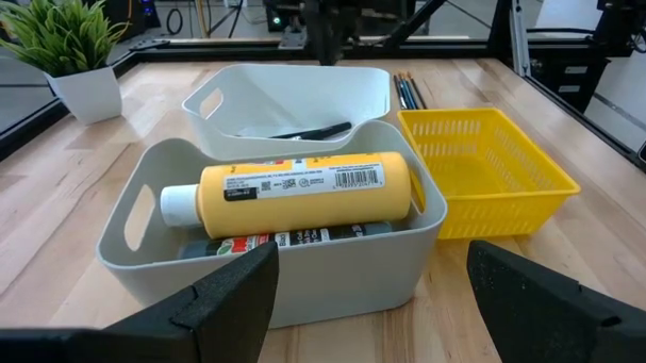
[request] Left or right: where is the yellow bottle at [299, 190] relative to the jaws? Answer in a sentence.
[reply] The side of the gripper that the yellow bottle at [299, 190] is on is the left.
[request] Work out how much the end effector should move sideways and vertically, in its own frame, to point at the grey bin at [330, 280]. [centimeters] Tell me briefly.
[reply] You'd move 2 cm to the left and 6 cm down.
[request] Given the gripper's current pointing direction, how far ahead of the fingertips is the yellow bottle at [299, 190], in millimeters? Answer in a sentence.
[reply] Depth-wise, along the approach, the yellow bottle at [299, 190] lies in front of the fingers by 113 mm.
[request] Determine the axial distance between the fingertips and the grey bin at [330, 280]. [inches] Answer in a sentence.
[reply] In the gripper's forward direction, the gap from the tips to the grey bin at [330, 280] measures 3 in.
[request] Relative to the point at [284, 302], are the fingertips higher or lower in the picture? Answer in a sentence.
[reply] The fingertips are higher in the picture.
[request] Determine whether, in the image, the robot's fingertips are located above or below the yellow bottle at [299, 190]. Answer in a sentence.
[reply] The robot's fingertips appear below the yellow bottle at [299, 190] in the image.
